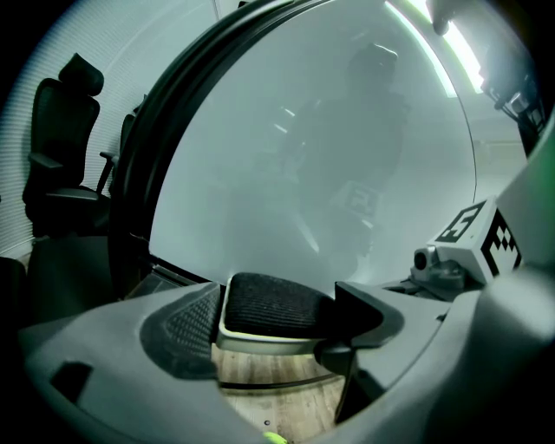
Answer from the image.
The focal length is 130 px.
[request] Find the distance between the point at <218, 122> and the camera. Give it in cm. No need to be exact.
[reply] Looking through the camera, the point at <218, 122> is about 8 cm away.
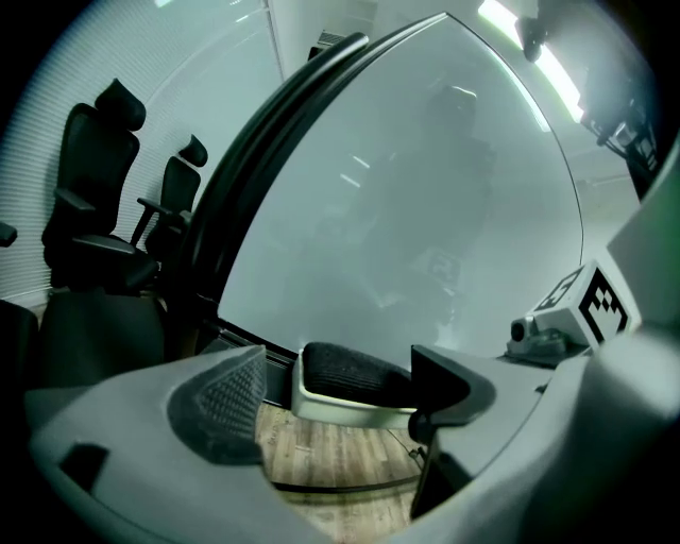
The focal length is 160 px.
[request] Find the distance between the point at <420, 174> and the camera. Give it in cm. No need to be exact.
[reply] Looking through the camera, the point at <420, 174> is about 11 cm away.
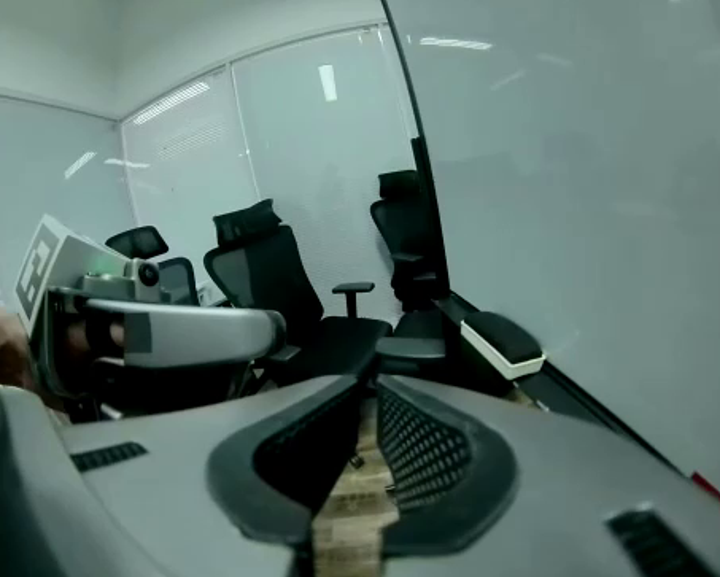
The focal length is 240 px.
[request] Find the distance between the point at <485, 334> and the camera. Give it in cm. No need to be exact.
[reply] Looking through the camera, the point at <485, 334> is about 27 cm away.
